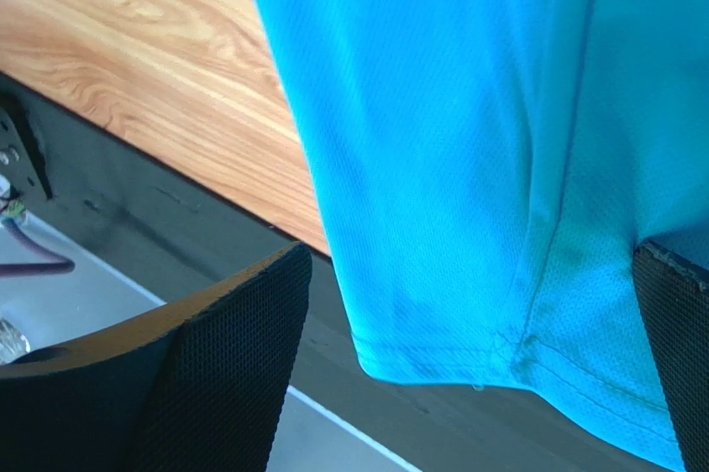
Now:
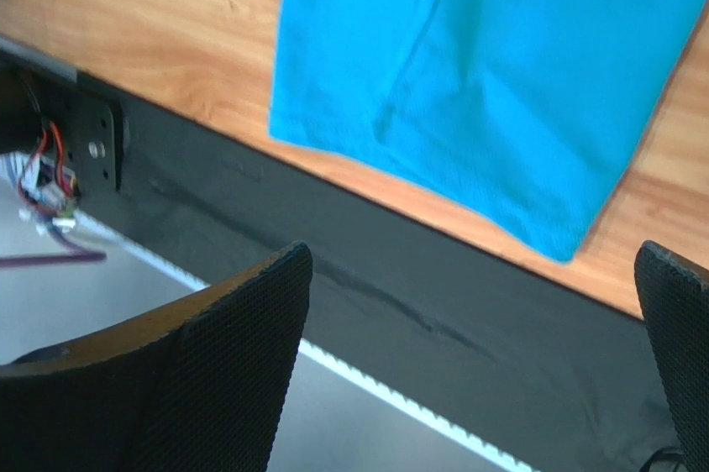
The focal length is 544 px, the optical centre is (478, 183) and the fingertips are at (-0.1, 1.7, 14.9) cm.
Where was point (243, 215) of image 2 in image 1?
[191, 248]
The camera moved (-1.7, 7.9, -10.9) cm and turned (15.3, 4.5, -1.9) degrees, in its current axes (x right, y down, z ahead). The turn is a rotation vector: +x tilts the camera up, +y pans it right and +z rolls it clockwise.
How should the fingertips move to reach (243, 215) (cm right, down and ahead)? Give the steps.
Same point in image 1: (191, 248)
Lens distortion: small
With the camera's turn undone = (191, 248) rotated by (-15.3, -4.5, 1.9) degrees = (106, 399)
Disparity in y = 399 - 215 = 184 px
Pixels from centre = 399 - 183 = 216 px
Depth = (focal length * move down - pixels from centre * move ahead) / disparity = (544 * 7.9 - 216 * (-10.9)) / 184 = (4297.6 - (-2354.4)) / 184 = 6652 / 184 = 36.2 cm
Right of the camera ≈ -15.8 cm
Down from the camera ≈ 2.2 cm
From the fingertips = (right, down, depth) - fingertips = (-15.8, 2.2, 36.2) - (-0.1, 1.7, 14.9) = (-15.7, 0.5, 21.3) cm
Would the fingertips close on that exact spot? no
